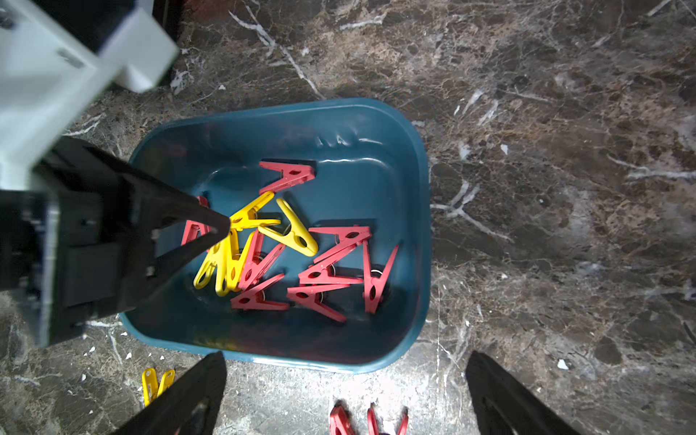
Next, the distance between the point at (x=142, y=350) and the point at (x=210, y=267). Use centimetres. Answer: I get 12.5 cm.
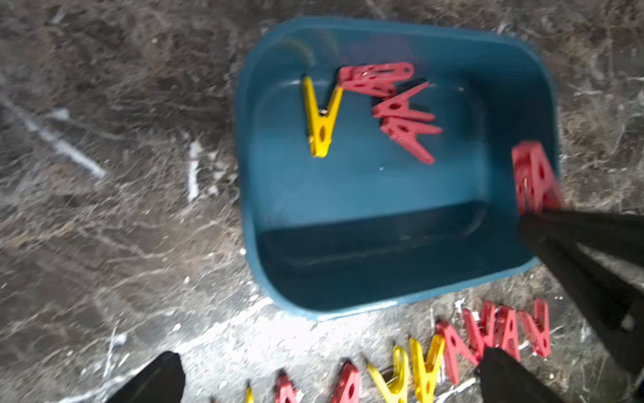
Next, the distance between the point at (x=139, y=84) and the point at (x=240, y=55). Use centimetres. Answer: I get 7.0 cm.
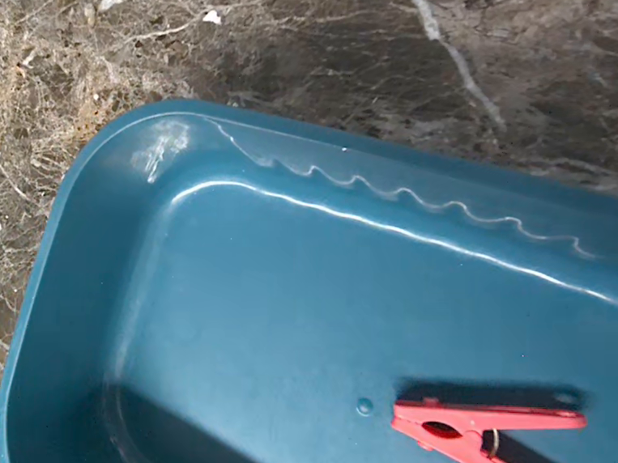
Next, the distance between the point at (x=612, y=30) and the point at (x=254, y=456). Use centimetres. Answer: I get 19.9 cm.
